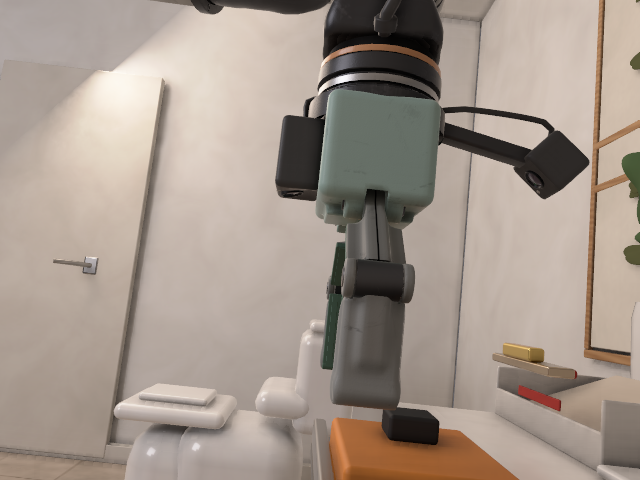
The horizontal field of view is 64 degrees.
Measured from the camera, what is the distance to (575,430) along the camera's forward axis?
15.25 inches

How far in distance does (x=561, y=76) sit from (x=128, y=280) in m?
2.267

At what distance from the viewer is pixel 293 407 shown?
6.037ft

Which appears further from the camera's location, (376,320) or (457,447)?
(457,447)

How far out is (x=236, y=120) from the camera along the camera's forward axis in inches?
116.38

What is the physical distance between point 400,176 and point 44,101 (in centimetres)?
317.6

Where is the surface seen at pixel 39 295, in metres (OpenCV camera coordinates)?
(-1.497, 0.296, 2.749)

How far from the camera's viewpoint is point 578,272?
1.648 m

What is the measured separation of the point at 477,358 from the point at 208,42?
2.290 m

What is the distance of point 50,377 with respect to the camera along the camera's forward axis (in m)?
2.699

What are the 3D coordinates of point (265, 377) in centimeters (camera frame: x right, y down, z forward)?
(-29.4, 74.3, 278.4)

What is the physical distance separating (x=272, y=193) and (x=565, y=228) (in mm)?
1609

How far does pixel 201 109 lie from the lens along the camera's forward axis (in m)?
2.958

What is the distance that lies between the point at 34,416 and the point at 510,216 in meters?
2.567

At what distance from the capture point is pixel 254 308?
9.277ft

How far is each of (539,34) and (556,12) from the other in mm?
148

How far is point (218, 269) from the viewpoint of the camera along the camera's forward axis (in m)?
2.848

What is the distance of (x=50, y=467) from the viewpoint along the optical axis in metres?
2.514

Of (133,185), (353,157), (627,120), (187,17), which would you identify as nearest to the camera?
(353,157)

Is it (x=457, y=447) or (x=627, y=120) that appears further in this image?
(x=627, y=120)

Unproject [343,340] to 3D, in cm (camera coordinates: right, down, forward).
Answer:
(0.9, 3.8, 19.3)

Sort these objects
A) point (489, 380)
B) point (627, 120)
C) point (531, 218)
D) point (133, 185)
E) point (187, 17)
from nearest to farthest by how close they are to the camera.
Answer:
point (627, 120) < point (531, 218) < point (489, 380) < point (133, 185) < point (187, 17)

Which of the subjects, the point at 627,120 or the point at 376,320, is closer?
the point at 376,320
